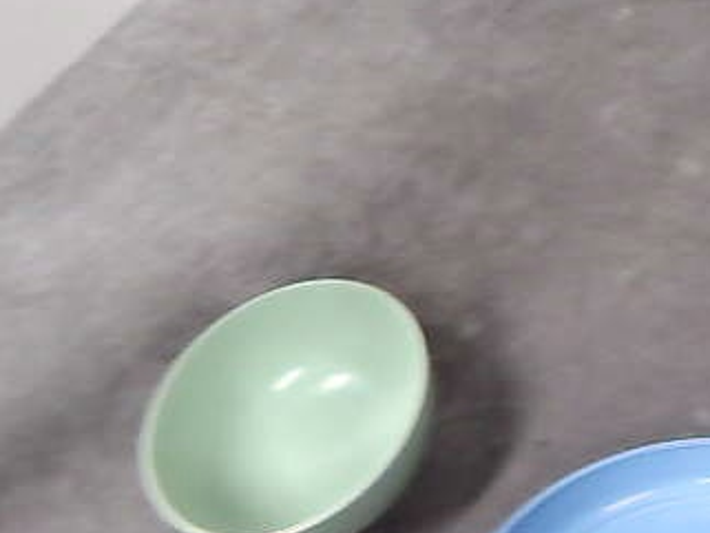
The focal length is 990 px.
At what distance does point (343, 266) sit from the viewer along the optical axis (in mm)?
556

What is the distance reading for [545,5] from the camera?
63.6 cm

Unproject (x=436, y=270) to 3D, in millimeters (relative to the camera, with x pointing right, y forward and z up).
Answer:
(43, 525, -2)

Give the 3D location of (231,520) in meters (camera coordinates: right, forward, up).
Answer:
(-0.055, 0.437, -0.113)

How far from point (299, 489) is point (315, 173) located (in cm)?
22.6

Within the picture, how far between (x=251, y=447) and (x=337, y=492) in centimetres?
5.4

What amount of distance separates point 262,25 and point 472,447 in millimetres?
425

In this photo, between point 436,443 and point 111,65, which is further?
point 111,65

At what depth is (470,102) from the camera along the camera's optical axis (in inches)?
23.77

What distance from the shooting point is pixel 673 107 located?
53.3 cm

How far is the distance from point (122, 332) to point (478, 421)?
0.791 feet

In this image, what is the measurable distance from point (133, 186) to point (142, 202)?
0.86 inches

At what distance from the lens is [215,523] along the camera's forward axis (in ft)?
1.40

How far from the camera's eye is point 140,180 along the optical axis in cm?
68.8

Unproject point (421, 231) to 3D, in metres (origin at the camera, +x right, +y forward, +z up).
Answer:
(0.037, 0.550, 0.019)

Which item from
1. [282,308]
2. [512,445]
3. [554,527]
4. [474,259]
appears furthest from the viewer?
[474,259]

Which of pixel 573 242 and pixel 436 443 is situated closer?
pixel 436 443

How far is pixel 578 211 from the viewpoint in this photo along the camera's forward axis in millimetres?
512

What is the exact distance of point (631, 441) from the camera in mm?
414

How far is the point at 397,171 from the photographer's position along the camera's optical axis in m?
0.59

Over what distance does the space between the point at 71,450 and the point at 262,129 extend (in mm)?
248

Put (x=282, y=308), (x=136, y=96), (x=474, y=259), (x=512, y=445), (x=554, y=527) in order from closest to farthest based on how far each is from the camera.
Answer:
(x=554, y=527) < (x=512, y=445) < (x=282, y=308) < (x=474, y=259) < (x=136, y=96)

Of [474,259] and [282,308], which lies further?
[474,259]
